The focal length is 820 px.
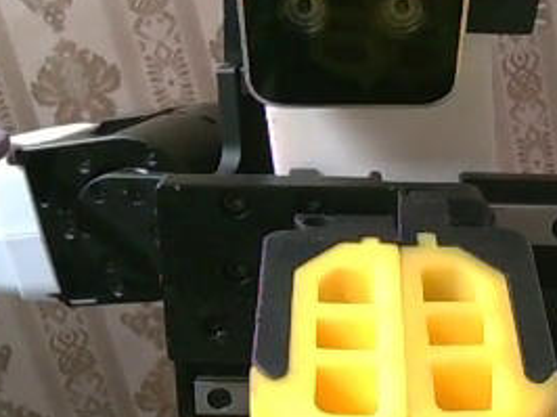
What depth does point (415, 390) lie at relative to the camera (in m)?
0.120

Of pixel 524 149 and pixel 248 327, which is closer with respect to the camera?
pixel 248 327

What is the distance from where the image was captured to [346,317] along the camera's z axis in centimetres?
13.4

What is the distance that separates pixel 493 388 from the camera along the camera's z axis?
123 mm

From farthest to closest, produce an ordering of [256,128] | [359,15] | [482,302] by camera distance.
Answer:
1. [256,128]
2. [359,15]
3. [482,302]

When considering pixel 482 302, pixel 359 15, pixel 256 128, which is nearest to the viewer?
pixel 482 302

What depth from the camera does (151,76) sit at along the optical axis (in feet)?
2.176

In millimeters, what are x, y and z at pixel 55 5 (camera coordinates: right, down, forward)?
(-166, -152, 650)

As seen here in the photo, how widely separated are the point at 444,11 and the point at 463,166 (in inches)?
1.92

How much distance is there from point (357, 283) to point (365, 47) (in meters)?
0.049

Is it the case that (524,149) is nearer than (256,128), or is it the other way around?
(256,128)

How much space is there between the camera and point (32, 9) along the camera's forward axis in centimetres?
65.0

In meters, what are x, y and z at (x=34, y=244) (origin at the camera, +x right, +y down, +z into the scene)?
(-0.083, 0.013, 0.294)

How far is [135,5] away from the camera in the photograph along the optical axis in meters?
0.652

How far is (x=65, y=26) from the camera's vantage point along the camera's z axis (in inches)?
25.73

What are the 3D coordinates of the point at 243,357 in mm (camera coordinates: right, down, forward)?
(-8, 34, 187)

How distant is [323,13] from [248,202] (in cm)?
4.3

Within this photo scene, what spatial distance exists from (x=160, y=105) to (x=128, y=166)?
40.1cm

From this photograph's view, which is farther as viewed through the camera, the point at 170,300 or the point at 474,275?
the point at 170,300

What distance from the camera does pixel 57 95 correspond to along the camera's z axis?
663mm

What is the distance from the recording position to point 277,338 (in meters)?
0.130

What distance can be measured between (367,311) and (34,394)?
63.5cm

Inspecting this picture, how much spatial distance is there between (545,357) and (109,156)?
181 mm
